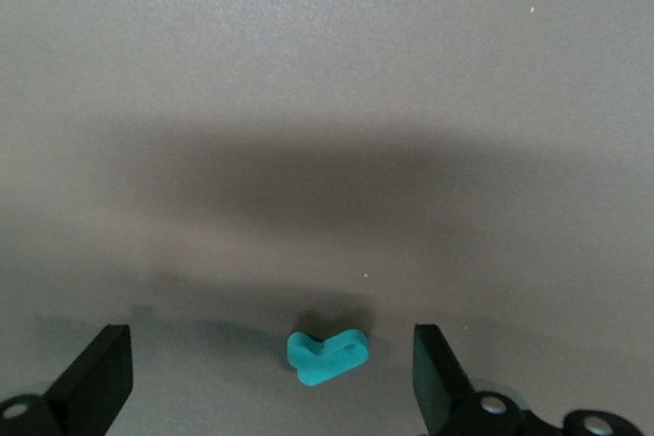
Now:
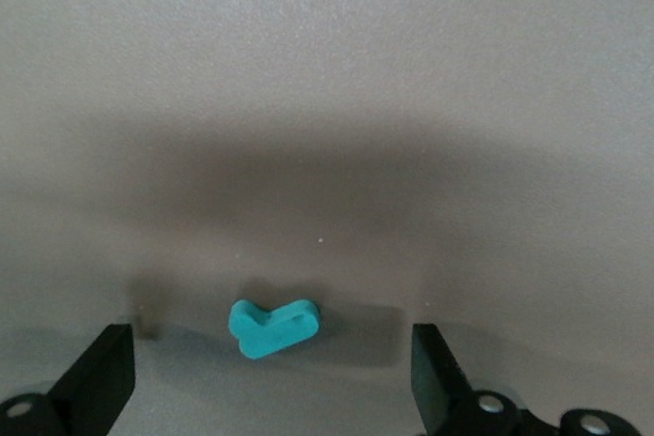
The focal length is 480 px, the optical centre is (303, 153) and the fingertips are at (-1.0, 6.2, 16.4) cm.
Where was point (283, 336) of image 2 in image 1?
[337, 364]
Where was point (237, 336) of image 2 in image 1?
[295, 366]
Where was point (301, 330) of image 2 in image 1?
[353, 357]
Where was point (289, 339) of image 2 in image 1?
[343, 365]
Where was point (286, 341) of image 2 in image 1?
[340, 368]
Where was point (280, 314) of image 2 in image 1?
[333, 343]
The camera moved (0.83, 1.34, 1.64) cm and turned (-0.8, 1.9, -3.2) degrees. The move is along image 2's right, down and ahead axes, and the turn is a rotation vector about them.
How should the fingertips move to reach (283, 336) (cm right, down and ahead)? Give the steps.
Same point in image 1: (337, 364)
Lens distortion: small
With the camera's turn undone = (337, 364) rotated by (0.8, -1.9, 3.2) degrees = (309, 357)
Shift in x = 309 − 283 = 26 px
Pixels from centre = 309 − 303 = 6 px
Depth = (focal length × move right − pixels from centre × move ahead) / shift = (480 × 0.83 − 6 × 1.64) / 26 = (398.4 − 9.84) / 26 = 388.56 / 26 = 14.9 cm
Right of the camera = (x − centre x) × depth / focal length = (283 − 303) × 14.9 / 480 = -0.6 cm
Down from the camera = (y − centre y) × depth / focal length = (336 − 153) × 14.9 / 480 = 5.7 cm
From the fingertips = (right, down, depth) − fingertips = (-0.6, 5.7, 14.9) − (-1.0, 6.2, 16.4) = (0.4, -0.5, -1.5) cm
Would the fingertips close on that exact spot? yes
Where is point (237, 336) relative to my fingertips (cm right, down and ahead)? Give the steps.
Same point in image 1: (295, 366)
Lens distortion: small
With the camera's turn undone = (295, 366) rotated by (0.8, -1.9, 3.2) degrees = (268, 357)
Shift in x = 268 − 237 = 31 px
Pixels from centre = 268 − 303 = -35 px
Depth = (focal length × move right − pixels from centre × move ahead) / shift = (480 × 0.83 − (-35) × 1.64) / 31 = (398.4 − (-57.4)) / 31 = 455.8 / 31 = 14.7 cm
Right of the camera = (x − centre x) × depth / focal length = (237 − 303) × 14.7 / 480 = -2.0 cm
Down from the camera = (y − centre y) × depth / focal length = (336 − 153) × 14.7 / 480 = 5.6 cm
From the fingertips = (right, down, depth) − fingertips = (-2.0, 5.6, 14.7) − (-1.0, 6.2, 16.4) = (-1.0, -0.6, -1.7) cm
Would the fingertips close on that exact spot? yes
